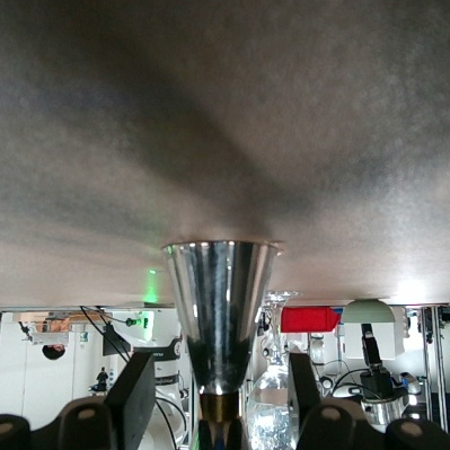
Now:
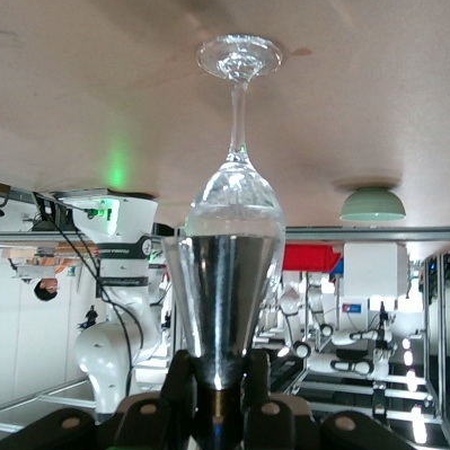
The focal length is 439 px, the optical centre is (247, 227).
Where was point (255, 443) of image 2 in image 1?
on the gripper
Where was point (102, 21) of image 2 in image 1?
hidden
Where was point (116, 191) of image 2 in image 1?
[152, 303]
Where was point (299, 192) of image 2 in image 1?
[305, 301]
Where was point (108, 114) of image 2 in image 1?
[173, 298]
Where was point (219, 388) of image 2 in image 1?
moved
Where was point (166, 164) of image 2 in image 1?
hidden
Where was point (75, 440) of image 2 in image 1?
on the gripper
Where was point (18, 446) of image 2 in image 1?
on the gripper
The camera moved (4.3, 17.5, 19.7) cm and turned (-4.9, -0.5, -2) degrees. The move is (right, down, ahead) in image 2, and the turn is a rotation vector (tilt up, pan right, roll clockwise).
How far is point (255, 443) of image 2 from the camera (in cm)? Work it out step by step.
In image 1: it moves with the camera, so can't triangulate
Depth by eye ≈ 9.9 cm
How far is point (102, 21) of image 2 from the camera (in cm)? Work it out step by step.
In image 1: hidden, so can't triangulate
Depth by eye ≈ 30.7 cm
